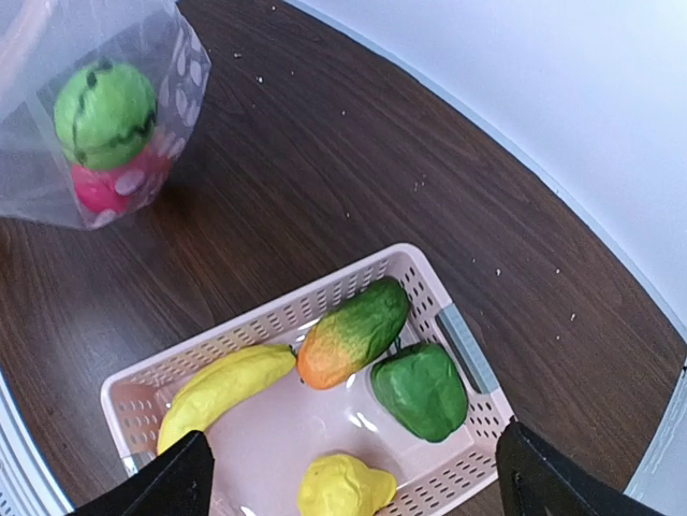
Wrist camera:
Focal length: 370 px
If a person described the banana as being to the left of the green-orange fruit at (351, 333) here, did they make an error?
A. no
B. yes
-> A
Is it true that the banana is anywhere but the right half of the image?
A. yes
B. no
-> A
